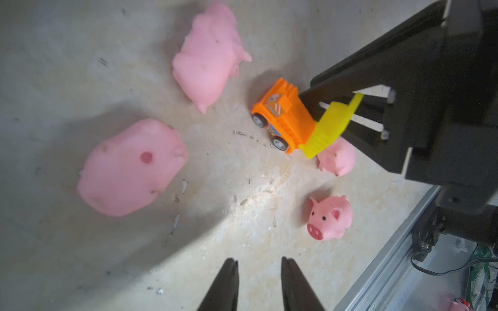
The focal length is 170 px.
- Where is the pig at x=210, y=56 vertically relative to where my hand is pointing, in the wrist camera image?
- Up: 9.2 centimetres
- aligned with the orange truck at x=281, y=113 within 4 centimetres? (Y/N)
- N
- Operator question: is the pig at x=210, y=56 to the gripper's left in this view? (Y/N)
- Y
- In gripper-forward terms, how far away is the orange truck at x=281, y=113 from the tips?
- 4.5 centimetres
- How far must you still advance to be level with the pig at x=210, y=56?
- 2.8 centimetres
